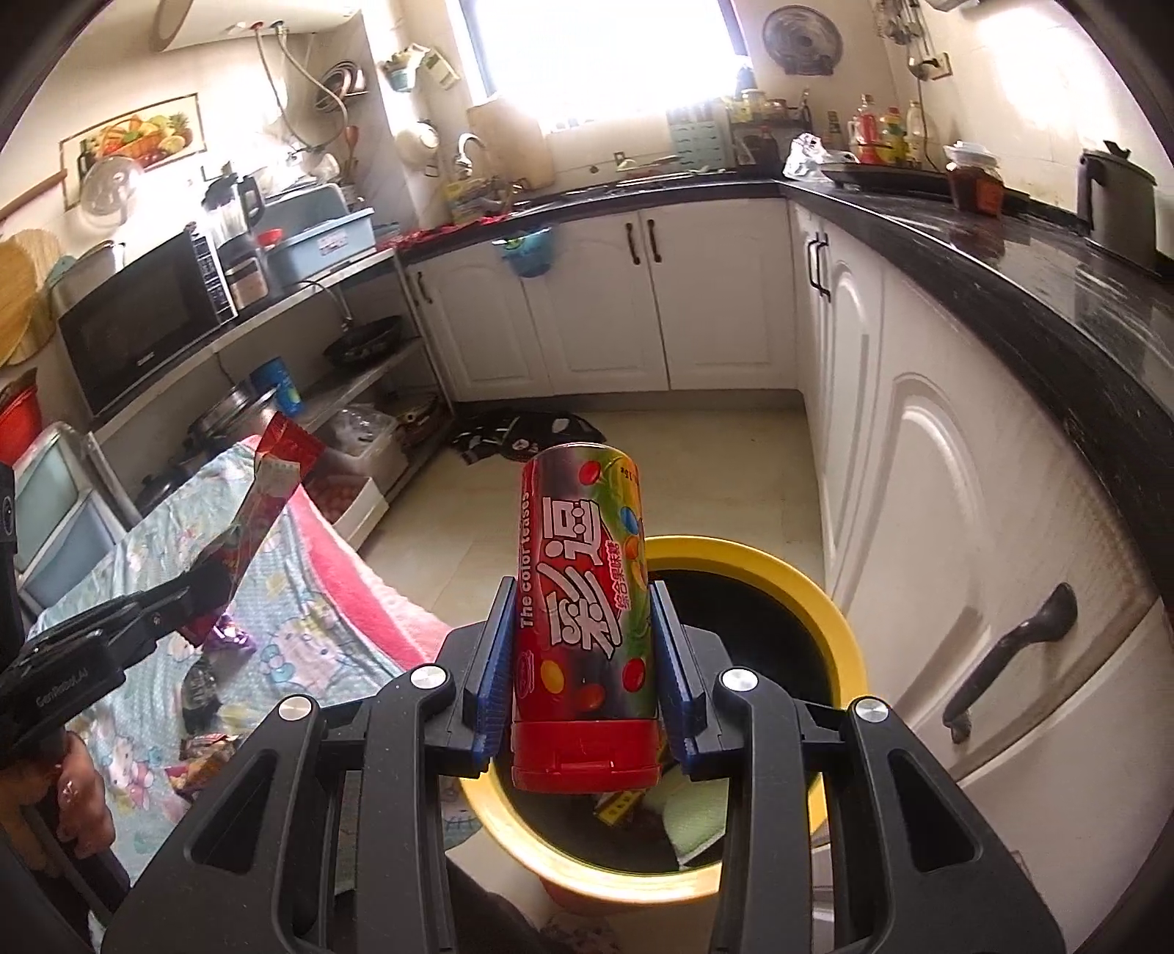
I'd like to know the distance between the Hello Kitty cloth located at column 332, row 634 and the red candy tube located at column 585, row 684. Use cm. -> 27.9
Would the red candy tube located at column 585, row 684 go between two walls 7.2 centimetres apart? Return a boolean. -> true
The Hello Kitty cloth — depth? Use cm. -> 28.6
